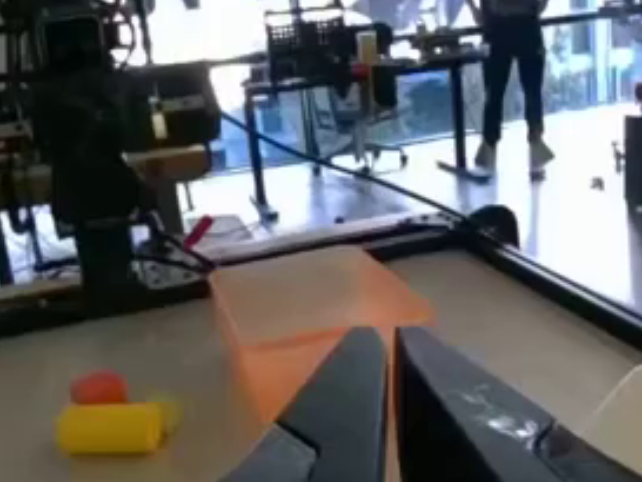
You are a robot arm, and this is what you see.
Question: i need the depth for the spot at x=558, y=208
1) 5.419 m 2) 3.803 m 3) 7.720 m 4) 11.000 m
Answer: 2

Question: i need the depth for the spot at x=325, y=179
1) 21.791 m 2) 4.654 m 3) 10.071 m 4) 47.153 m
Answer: 2

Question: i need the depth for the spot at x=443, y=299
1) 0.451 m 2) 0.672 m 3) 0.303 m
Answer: 2

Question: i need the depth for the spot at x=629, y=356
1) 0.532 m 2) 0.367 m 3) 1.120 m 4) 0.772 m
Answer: 1

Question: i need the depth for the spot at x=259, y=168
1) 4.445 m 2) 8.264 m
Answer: 1

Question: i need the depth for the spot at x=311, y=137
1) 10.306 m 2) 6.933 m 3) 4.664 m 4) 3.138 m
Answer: 3

